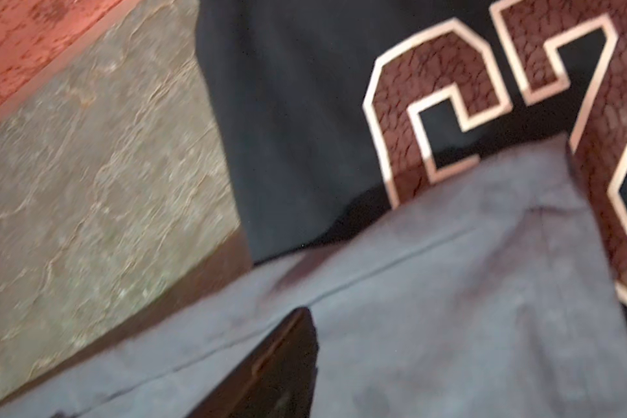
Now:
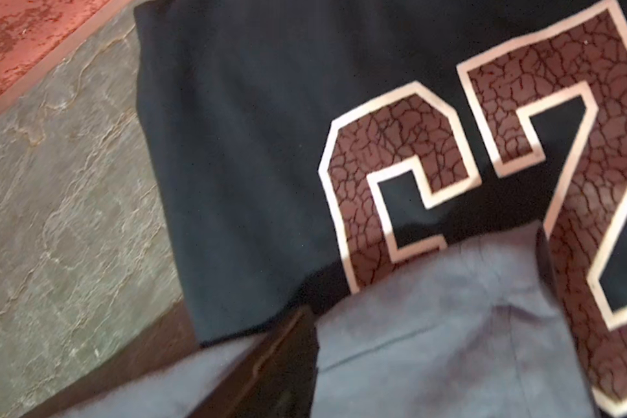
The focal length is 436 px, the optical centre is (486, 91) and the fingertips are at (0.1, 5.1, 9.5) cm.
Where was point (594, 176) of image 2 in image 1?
[614, 99]
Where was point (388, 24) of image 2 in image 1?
out of view
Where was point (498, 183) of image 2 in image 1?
[527, 109]
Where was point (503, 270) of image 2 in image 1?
[536, 173]
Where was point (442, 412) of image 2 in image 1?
[480, 302]
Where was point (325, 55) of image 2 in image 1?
[370, 0]
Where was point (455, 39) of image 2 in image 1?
out of view
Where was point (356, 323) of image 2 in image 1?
[403, 227]
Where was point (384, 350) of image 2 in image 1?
[427, 253]
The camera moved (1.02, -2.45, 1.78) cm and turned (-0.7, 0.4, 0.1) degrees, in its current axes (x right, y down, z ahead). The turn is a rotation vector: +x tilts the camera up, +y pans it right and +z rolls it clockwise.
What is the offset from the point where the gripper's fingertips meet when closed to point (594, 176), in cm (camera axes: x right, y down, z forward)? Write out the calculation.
In image 1: (614, 99)
Lens distortion: small
Without the rotation = (614, 99) rotated by (0.7, -0.4, -0.1) degrees = (611, 93)
Parallax in y = 93 - 176 = -83 px
Pixels from centre = 93 - 91 = 2 px
Depth = (focal length * move down - pixels from centre * move ahead) / parallax = (436 * (-2.45) - 2 * 1.78) / (-83) = (-1068.2 - 3.56) / (-83) = -1071.76 / (-83) = 12.9 cm
Right of the camera = (x - centre x) * depth / focal length = (594 - 486) * 12.9 / 436 = 3.2 cm
Down from the camera = (y - centre y) * depth / focal length = (176 - 91) * 12.9 / 436 = 2.5 cm
Offset = (right, down, depth) - fingertips = (3.2, 2.5, 12.9) - (0.1, 5.1, 9.5) = (3.1, -2.6, 3.4) cm
Between the fingers? no
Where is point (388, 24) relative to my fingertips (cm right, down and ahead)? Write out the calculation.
In image 1: out of view, so can't triangulate
Estimated depth ≈ 15.2 cm
Right of the camera ≈ -3.4 cm
Down from the camera ≈ -2.1 cm
Offset = (right, down, depth) - fingertips = (-3.4, -2.1, 15.2) - (0.1, 5.1, 9.5) = (-3.5, -7.2, 5.7) cm
Between the fingers? no
